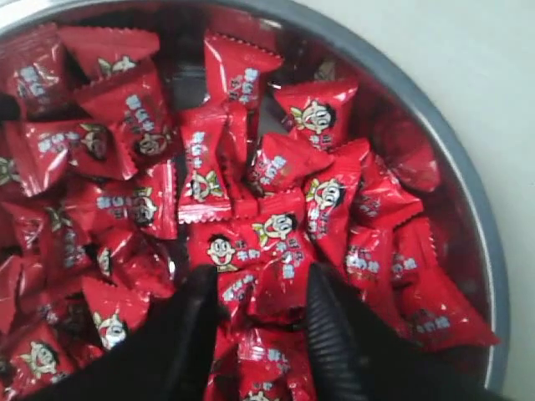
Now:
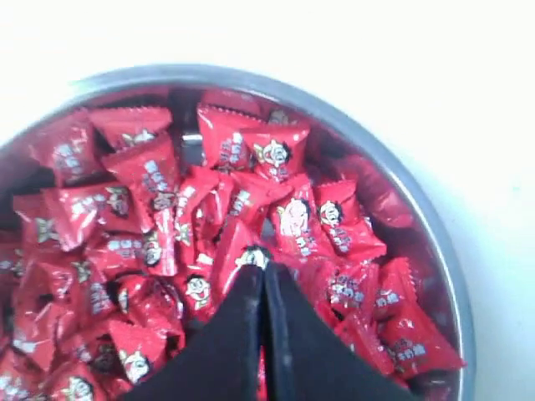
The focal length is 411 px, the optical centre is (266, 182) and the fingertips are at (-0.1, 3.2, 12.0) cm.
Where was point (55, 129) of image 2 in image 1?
[17, 47]
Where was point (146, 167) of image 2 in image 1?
[128, 102]
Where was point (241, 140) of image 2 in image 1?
[254, 78]
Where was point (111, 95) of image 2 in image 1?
[87, 9]
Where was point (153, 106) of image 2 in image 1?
[137, 28]
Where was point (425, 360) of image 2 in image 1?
[449, 334]
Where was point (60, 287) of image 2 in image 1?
[28, 235]
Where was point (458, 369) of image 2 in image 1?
[488, 346]
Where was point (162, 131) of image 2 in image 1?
[146, 59]
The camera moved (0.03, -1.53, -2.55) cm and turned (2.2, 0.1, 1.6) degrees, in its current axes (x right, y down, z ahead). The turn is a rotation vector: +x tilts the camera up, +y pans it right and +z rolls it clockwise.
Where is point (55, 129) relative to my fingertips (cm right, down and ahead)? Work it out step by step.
Same point in image 1: (17, 47)
Lens distortion: small
With the camera's turn undone = (17, 47) rotated by (-2.2, -0.1, -1.6) degrees = (15, 71)
Shift in y = 71 - 129 = -58 px
Pixels from centre = 71 - 182 = -111 px
Depth = (focal length * move down - pixels from centre * move ahead) / shift = (411 * (-1.53) - (-111) * (-2.55)) / (-58) = (-628.83 - 283.05) / (-58) = -911.88 / (-58) = 15.7 cm
Right of the camera = (x - centre x) * depth / focal length = (55 - 266) * 15.7 / 411 = -8.1 cm
Down from the camera = (y - centre y) * depth / focal length = (129 - 182) * 15.7 / 411 = -2.0 cm
Offset = (right, down, depth) - fingertips = (-8.1, -2.0, 15.7) - (-0.1, 3.2, 12.0) = (-8.0, -5.2, 3.7) cm
Would closing now pinch that exact spot? no
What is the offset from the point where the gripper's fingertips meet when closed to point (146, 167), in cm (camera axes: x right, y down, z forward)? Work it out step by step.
Same point in image 1: (128, 102)
Lens distortion: small
With the camera's turn undone = (128, 102) rotated by (-2.2, -0.1, -1.6) degrees = (126, 122)
Shift in y = 122 - 167 = -45 px
Pixels from centre = 122 - 182 = -60 px
Depth = (focal length * move down - pixels from centre * move ahead) / shift = (411 * (-1.53) - (-60) * (-2.55)) / (-45) = (-628.83 - 153) / (-45) = -781.83 / (-45) = 17.4 cm
Right of the camera = (x - centre x) * depth / focal length = (146 - 266) * 17.4 / 411 = -5.1 cm
Down from the camera = (y - centre y) * depth / focal length = (167 - 182) * 17.4 / 411 = -0.6 cm
Offset = (right, down, depth) - fingertips = (-5.1, -0.6, 17.4) - (-0.1, 3.2, 12.0) = (-5.0, -3.8, 5.4) cm
Would closing now pinch that exact spot? no
